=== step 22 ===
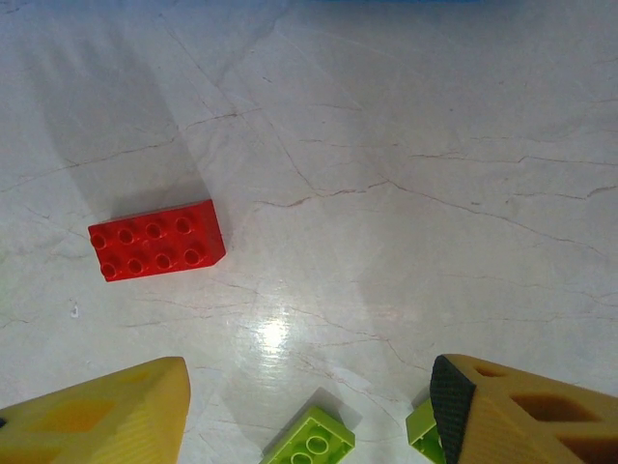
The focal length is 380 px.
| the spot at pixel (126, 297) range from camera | 8.9 inches |
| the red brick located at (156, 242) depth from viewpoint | 7.5 inches |
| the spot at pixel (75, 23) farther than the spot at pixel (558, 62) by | 1.1 inches |
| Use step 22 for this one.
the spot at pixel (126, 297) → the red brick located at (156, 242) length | 2.3 inches |
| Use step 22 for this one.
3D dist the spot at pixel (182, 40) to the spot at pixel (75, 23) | 2.3 inches |
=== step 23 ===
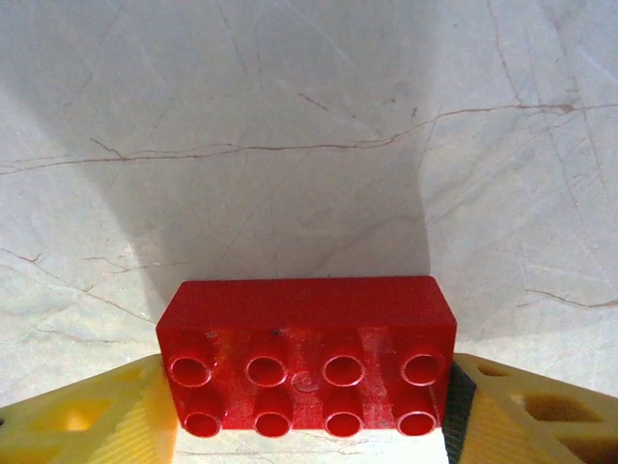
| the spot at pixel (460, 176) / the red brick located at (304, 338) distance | 1.9 inches |
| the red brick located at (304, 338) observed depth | 3.1 inches |
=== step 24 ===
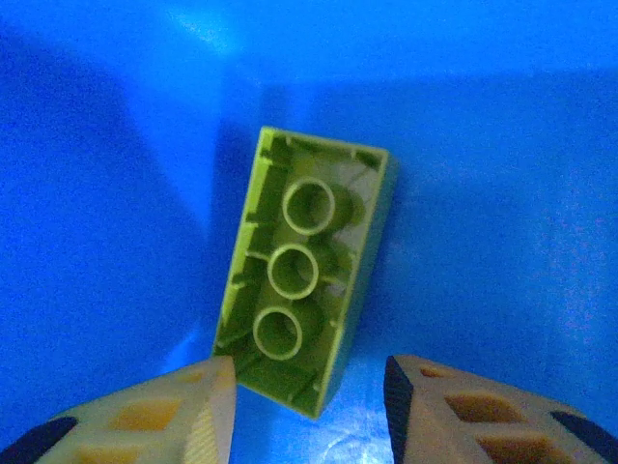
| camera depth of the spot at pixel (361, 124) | 4.2 inches |
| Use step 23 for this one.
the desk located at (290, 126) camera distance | 3.2 inches |
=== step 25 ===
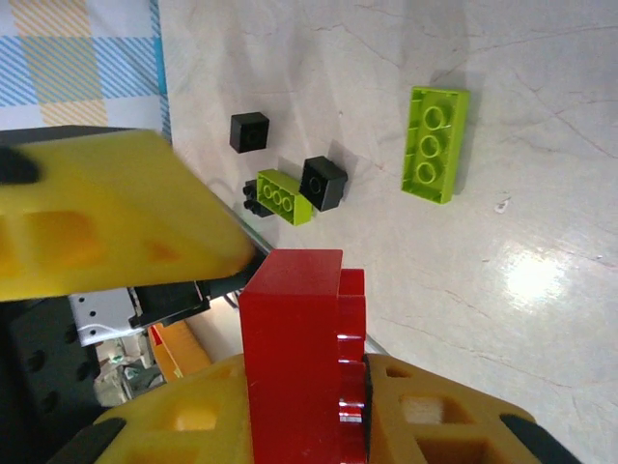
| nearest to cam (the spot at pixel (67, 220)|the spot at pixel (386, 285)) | the spot at pixel (67, 220) |
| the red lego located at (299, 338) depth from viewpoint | 2.9 inches |
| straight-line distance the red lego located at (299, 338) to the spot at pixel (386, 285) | 9.3 inches |
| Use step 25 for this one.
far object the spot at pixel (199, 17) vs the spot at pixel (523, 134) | the spot at pixel (199, 17) |
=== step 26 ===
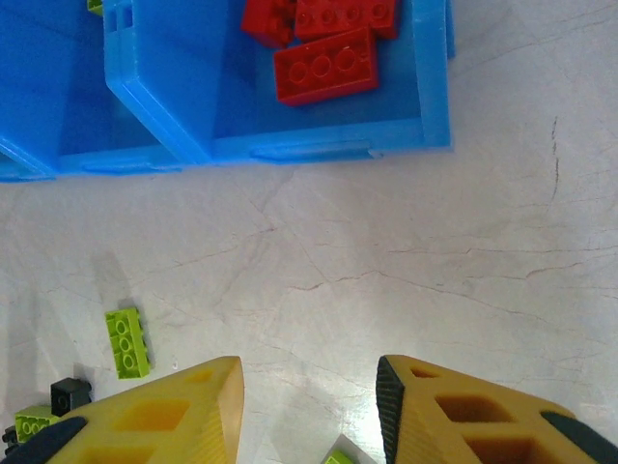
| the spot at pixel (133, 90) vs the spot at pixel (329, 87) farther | the spot at pixel (329, 87) |
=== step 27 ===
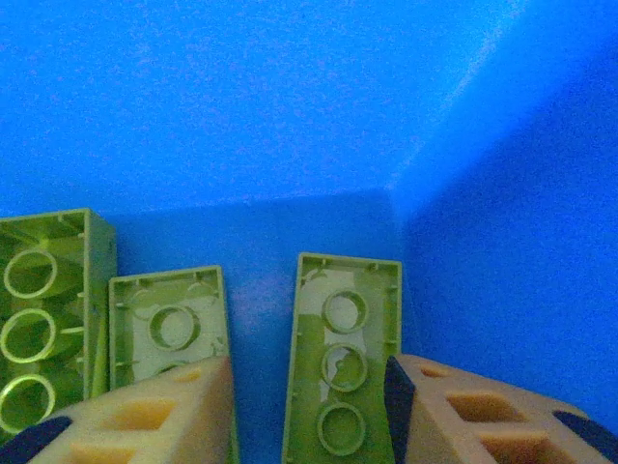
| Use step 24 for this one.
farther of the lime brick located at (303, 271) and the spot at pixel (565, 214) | the lime brick located at (303, 271) |
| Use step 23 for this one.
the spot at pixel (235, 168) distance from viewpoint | 3.4 inches |
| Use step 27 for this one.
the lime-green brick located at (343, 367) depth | 4.6 inches |
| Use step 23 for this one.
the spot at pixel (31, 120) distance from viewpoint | 3.2 inches |
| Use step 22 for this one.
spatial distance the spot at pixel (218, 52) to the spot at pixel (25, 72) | 4.3 inches |
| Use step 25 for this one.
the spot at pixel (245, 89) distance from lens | 15.2 inches |
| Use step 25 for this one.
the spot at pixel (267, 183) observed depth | 14.6 inches |
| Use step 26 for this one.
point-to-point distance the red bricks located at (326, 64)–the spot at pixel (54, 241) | 13.4 inches |
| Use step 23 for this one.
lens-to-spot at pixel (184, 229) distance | 3.6 inches |
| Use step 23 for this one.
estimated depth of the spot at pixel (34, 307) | 4.1 inches |
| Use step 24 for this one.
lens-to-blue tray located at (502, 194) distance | 3.7 inches |
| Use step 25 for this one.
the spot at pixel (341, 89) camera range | 11.1 inches |
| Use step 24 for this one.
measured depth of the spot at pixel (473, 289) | 3.9 inches |
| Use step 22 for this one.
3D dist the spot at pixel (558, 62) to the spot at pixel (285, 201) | 5.4 inches |
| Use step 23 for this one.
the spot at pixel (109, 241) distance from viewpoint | 3.7 inches |
